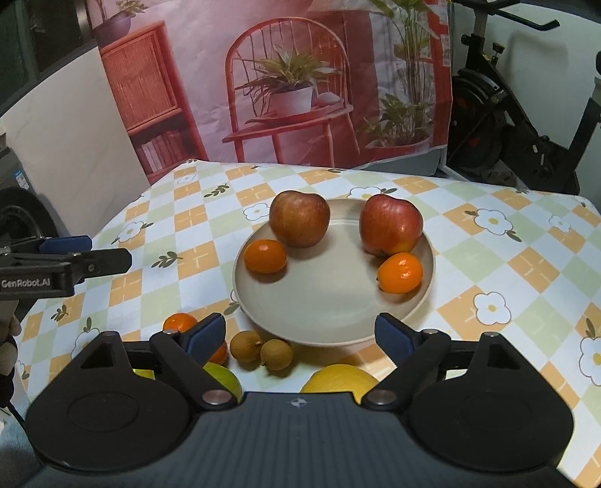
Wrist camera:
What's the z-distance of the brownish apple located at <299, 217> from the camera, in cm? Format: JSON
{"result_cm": 27.7}
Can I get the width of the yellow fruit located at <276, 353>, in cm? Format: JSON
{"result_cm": 2.5}
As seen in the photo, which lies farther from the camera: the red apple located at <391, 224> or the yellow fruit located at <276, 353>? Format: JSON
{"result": "red apple"}
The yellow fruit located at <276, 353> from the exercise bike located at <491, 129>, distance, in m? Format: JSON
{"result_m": 1.230}
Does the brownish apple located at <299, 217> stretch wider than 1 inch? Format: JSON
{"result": true}
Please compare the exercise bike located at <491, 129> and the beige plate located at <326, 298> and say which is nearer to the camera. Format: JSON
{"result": "beige plate"}
